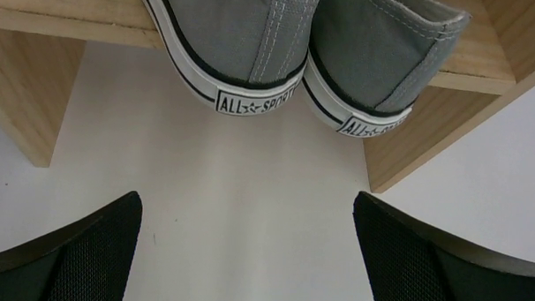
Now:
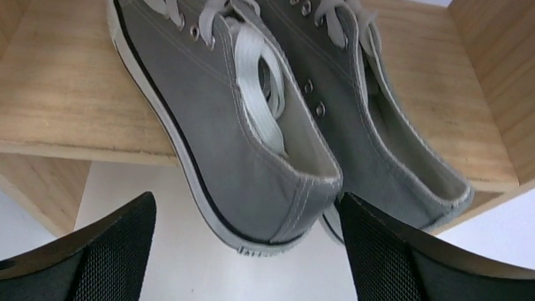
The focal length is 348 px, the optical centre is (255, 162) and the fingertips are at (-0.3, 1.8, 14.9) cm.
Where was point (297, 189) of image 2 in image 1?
out of view
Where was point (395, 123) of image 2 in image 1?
out of view
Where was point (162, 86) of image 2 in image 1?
out of view
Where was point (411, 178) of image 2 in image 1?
[400, 8]
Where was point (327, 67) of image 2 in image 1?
out of view
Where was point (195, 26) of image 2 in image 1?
out of view
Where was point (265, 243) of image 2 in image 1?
[243, 85]
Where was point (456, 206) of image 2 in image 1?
[450, 26]
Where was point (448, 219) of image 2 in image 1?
[441, 48]
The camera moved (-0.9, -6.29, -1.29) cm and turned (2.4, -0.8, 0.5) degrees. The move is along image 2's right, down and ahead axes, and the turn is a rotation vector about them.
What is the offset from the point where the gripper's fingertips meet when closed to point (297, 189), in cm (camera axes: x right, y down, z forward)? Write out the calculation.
In image 1: out of view, so can't triangulate
Depth by eye ≈ 13.3 cm
Right of the camera = (x - centre x) · depth / focal length = (297 - 255) · 13.3 / 348 = 1.6 cm
Down from the camera = (y - centre y) · depth / focal length = (189 - 162) · 13.3 / 348 = 1.0 cm
From the fingertips = (right, down, depth) - fingertips = (1.6, 1.0, 13.3) - (-0.3, 1.8, 14.9) = (1.9, -0.8, -1.6) cm
Between the fingers? maybe
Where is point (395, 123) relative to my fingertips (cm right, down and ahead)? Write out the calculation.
In image 1: out of view, so can't triangulate
Depth by eye ≈ 18.0 cm
Right of the camera = (x - centre x) · depth / focal length = (395 - 255) · 18.0 / 348 = 7.2 cm
Down from the camera = (y - centre y) · depth / focal length = (123 - 162) · 18.0 / 348 = -2.0 cm
From the fingertips = (right, down, depth) - fingertips = (7.2, -2.0, 18.0) - (-0.3, 1.8, 14.9) = (7.5, -3.8, 3.1) cm
Between the fingers? no
